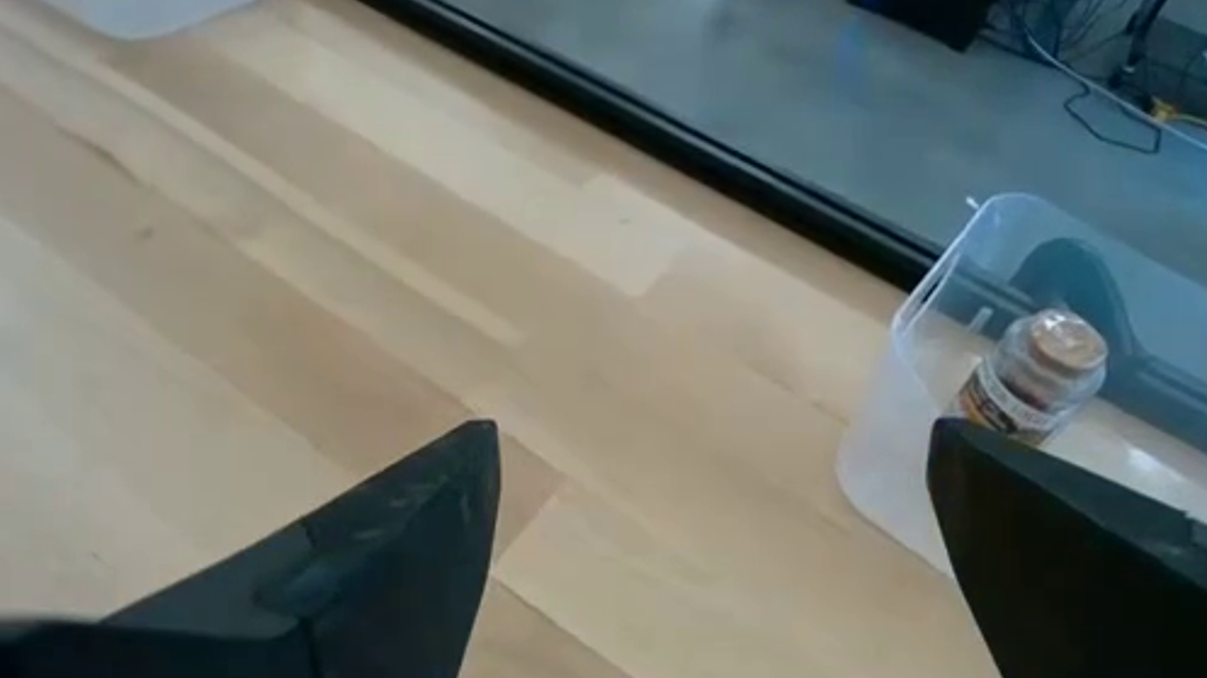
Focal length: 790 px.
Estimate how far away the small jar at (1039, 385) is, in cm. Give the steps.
Real size ≈ 3.7 cm
Edge pixels: (994, 349), (1071, 412)
Size in the image = √((1071 - 994)² + (412 - 349)²) = 99 px
Distance from the camera = focal length · real size / size in the image = 790 · 3.7 / 99 = 29.5 cm
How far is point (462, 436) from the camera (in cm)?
9.7
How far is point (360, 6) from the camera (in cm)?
49.3
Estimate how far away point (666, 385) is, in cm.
33.4
